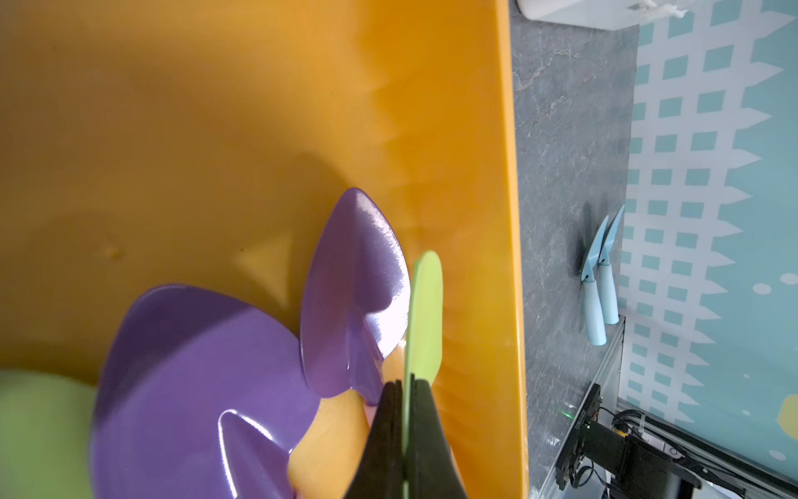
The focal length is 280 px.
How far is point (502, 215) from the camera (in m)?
0.119
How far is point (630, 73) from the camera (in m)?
0.451
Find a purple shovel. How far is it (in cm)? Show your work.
Pixel: (355, 300)
Edges: (341, 392), (373, 202)
Span in the image = √((373 − 341)² + (392 − 202)²) = 193 px
Real span ≈ 9.6 cm
Distance = focal length × real span ÷ span in the image = 280 × 9.6 ÷ 193 = 13.9 cm
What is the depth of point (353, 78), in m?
0.130
